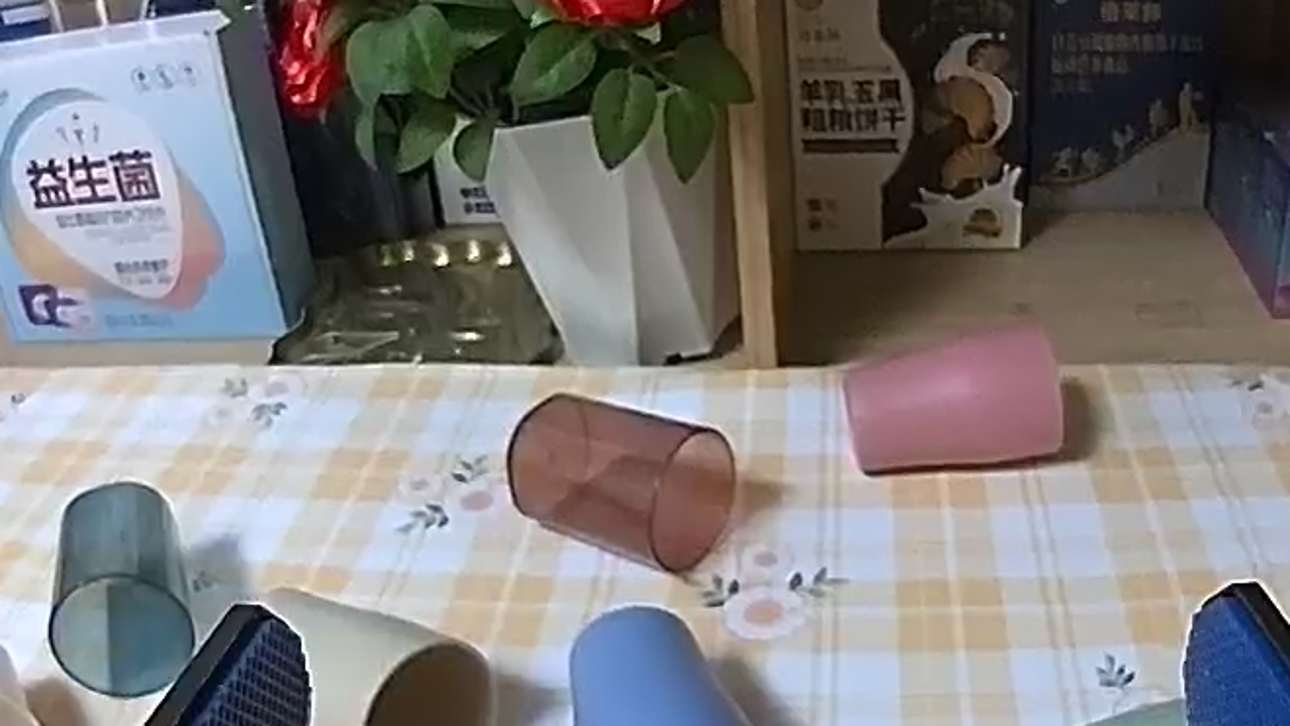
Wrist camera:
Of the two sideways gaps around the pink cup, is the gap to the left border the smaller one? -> No
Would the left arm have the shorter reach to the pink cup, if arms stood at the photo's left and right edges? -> No
